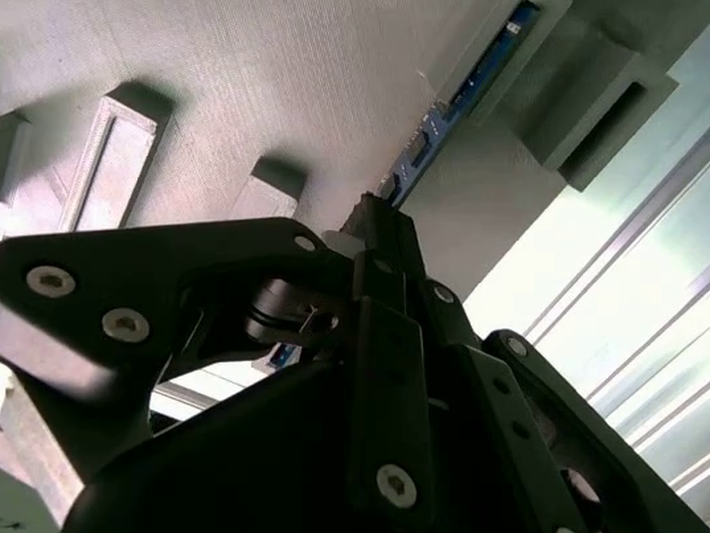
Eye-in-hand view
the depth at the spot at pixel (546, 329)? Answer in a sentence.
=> In this image, the depth of the spot at pixel (546, 329) is roughly 0.210 m.
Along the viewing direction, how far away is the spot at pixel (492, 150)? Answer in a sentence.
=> The depth of the spot at pixel (492, 150) is 0.166 m.
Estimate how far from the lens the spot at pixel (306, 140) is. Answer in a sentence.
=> The spot at pixel (306, 140) is at a depth of 0.165 m.
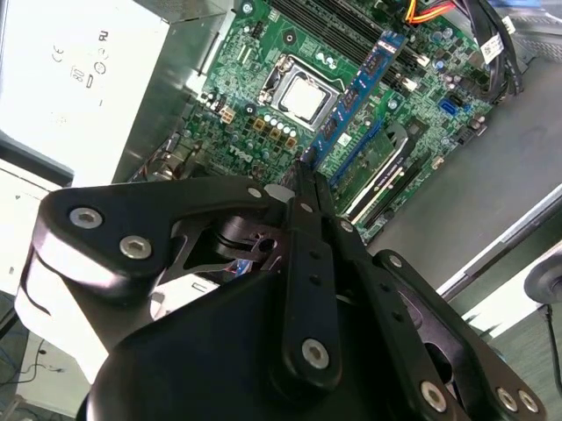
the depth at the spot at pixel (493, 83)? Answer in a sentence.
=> In this image, the depth of the spot at pixel (493, 83) is roughly 0.262 m.
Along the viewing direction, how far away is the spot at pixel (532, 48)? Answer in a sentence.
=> The depth of the spot at pixel (532, 48) is 0.288 m.
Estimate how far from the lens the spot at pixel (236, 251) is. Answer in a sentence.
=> The spot at pixel (236, 251) is at a depth of 0.114 m.
